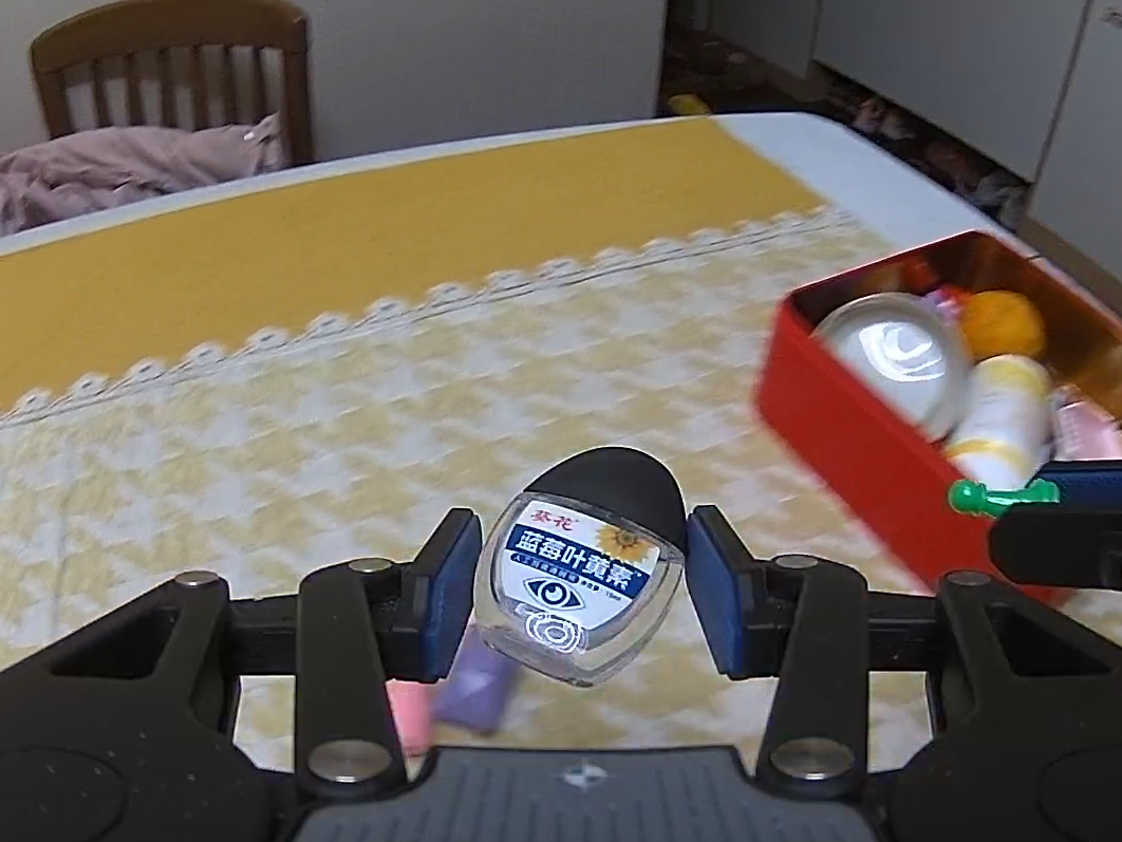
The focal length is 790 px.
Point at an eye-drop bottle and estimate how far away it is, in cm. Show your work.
Position in the image: (578, 574)
Endpoints: (500, 517), (670, 601)
Apparent size = √((670 − 500)² + (601 − 517)²) = 190 px
Real size ≈ 3.7 cm
Distance = focal length × real size ÷ apparent size = 790 × 3.7 ÷ 190 = 15.4 cm
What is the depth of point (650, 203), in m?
0.538
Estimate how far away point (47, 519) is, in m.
0.294
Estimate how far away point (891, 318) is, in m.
0.348
